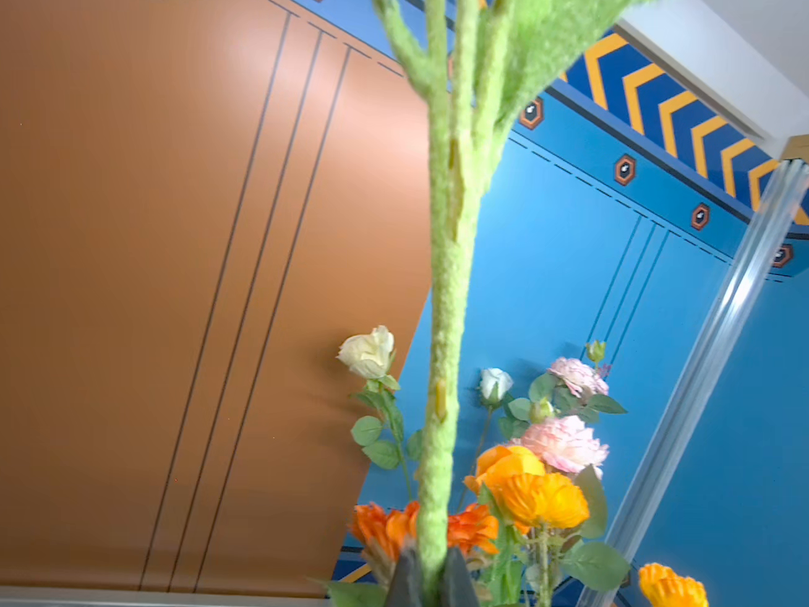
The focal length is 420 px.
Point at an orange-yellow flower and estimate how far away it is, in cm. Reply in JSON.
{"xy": [539, 500], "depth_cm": 28.5}
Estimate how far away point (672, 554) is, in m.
0.82
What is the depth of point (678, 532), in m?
0.82
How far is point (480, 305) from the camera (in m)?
0.67
